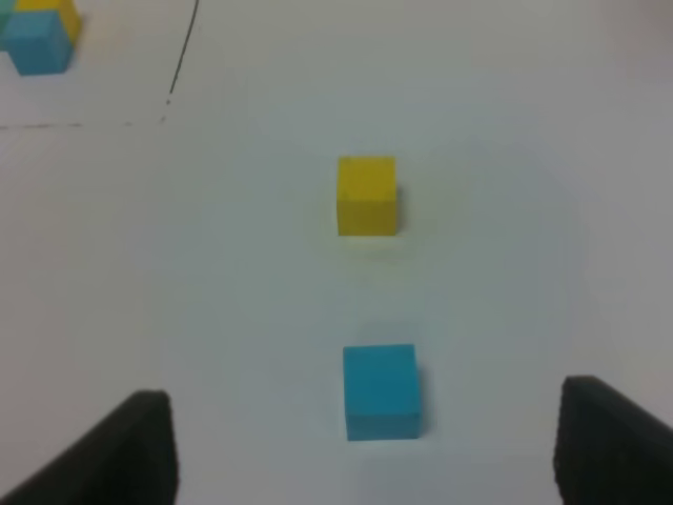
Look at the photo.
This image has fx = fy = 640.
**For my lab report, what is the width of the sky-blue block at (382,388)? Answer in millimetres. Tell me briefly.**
It measures about 40 millimetres.

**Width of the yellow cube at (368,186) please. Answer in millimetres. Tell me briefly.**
Roughly 39 millimetres.

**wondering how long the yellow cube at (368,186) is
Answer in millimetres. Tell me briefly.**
Around 54 millimetres long.

